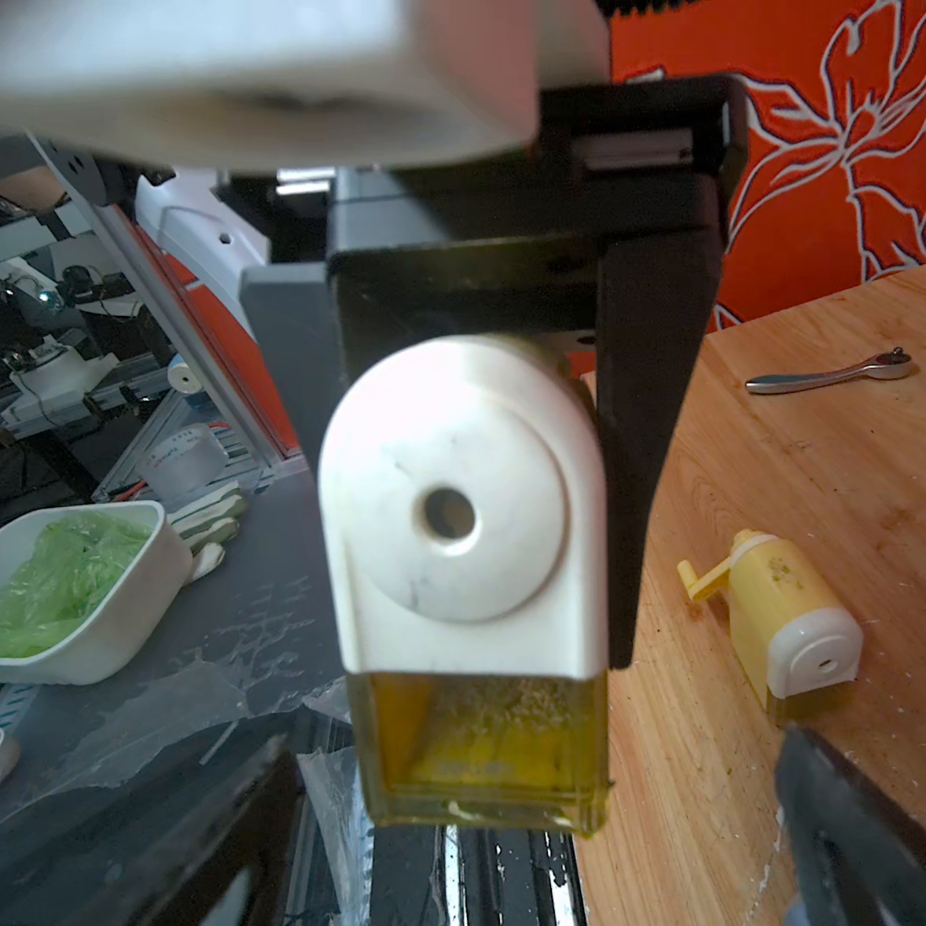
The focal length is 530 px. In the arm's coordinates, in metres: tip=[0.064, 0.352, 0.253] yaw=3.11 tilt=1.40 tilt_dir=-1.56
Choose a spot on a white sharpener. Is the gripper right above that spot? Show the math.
White sharpener: pixel (464, 505)
Going straight down, the gripper lands at: (540, 761)
Offset right in the image ≈ 0.000 m
Offset up in the image ≈ 0.012 m
Image right, in the arm's axes = (cos(yaw), sin(yaw)) = (cos(3.11), sin(3.11)) = (-1.000, 0.032)
Image up, in the arm's axes = (-sin(yaw), cos(yaw)) = (-0.032, -1.000)
Move = offset right × image right + offset up × image up = 0.000 × (-1.000, 0.032) + 0.012 × (-0.032, -1.000) = (0.000, -0.012) m
New position = tip + move = (0.064, 0.352) + (0.000, -0.012) = (0.064, 0.340) m
Distance to move = √(0.000² + (-0.012)²) = 0.012 m
Lined up (within 0.02 m)? 0.012 < 0.02, so yes
